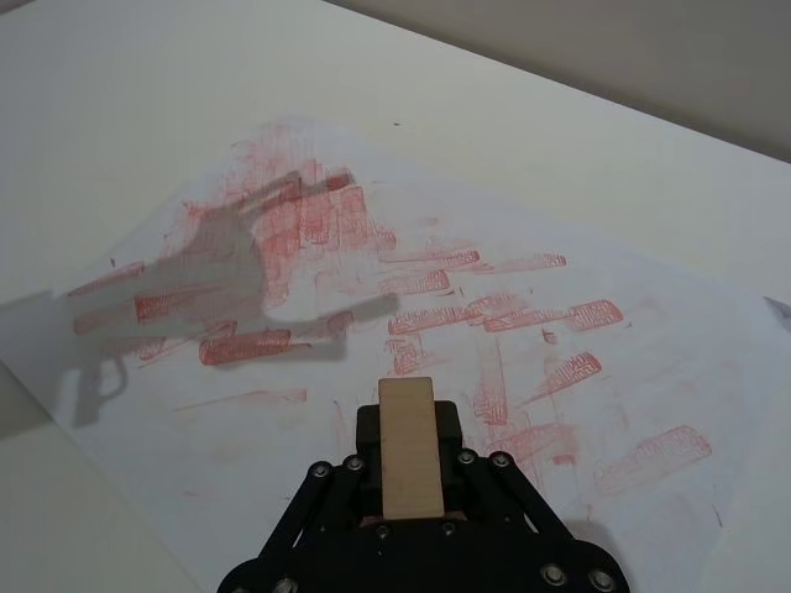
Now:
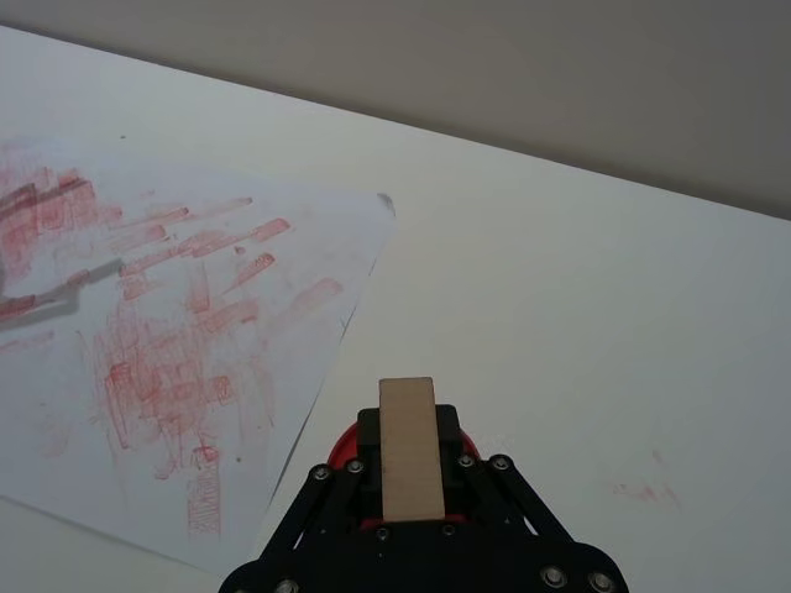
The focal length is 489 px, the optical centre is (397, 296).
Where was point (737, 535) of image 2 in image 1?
out of view
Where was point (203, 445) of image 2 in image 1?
out of view
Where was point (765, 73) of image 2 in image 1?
out of view
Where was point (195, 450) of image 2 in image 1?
out of view
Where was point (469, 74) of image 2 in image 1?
out of view
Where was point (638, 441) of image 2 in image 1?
out of view
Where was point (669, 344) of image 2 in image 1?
out of view
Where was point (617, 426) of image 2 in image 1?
out of view
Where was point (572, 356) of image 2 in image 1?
out of view
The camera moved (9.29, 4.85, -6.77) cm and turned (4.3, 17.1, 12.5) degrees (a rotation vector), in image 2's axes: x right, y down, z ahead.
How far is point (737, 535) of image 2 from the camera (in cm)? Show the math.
In image 1: out of view, so can't triangulate
Estimated depth ≈ 18.4 cm
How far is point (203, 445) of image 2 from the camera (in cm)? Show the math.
In image 1: out of view, so can't triangulate
Estimated depth ≈ 21.5 cm
